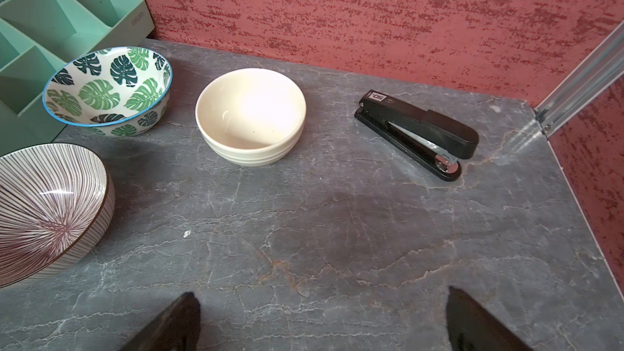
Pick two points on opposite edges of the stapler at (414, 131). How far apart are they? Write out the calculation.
Actual span ≈ 14.4 cm
Edge pixels: (359, 104), (467, 158)
Span in pixels = √((467 − 359)² + (158 − 104)²) = 121 px
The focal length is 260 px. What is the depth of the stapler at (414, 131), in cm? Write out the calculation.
Distance from the camera = focal length × actual span / span in pixels = 260 × 14.4 / 121 = 30.9 cm
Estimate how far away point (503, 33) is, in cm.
36.6
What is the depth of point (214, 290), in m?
0.23
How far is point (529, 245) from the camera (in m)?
0.28
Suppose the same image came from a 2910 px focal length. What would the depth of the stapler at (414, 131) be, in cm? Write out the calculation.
Distance from the camera = focal length × actual span / span in pixels = 2910 × 14.4 / 121 = 346.3 cm
